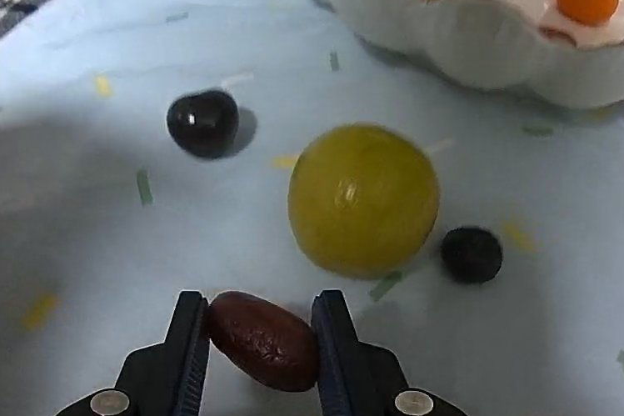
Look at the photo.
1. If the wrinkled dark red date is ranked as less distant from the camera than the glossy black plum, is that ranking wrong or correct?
Correct
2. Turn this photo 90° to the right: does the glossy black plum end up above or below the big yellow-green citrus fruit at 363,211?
Above
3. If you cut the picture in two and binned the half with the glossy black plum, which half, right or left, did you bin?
Left
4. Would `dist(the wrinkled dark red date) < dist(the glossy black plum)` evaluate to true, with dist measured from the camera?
Yes
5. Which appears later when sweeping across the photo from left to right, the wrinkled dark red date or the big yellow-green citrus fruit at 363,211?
The big yellow-green citrus fruit
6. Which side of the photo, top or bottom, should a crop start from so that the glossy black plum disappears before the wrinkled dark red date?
Top
